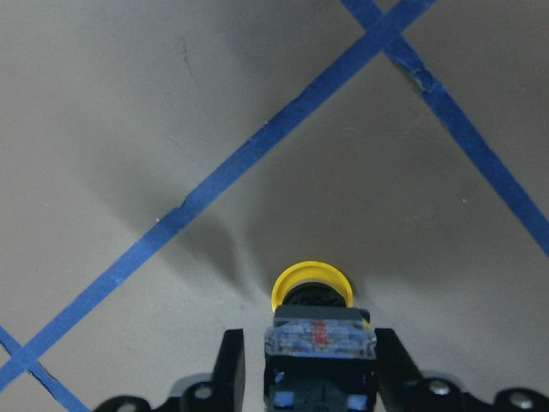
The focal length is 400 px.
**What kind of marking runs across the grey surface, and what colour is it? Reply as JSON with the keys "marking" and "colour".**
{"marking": "crossing strips of tape", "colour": "blue"}

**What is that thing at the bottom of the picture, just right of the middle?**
It's a black gripper or tool mount with a clear section on top, reaching toward a round yellow-rimmed object.

**What is the distance between the camera and the spot at pixel (159, 298)?**
0.205 m

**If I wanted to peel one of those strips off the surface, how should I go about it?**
Lift one end and pull it back slowly at a low angle so it doesn't tear.

**What is the depth value of the point @ (312, 287)?**
0.180 m

**depth from camera for the spot at pixel (125, 60)**
0.180 m

**Tell me the distance between the camera and the spot at pixel (69, 30).**
0.178 m

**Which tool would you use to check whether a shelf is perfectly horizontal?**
A spirit level

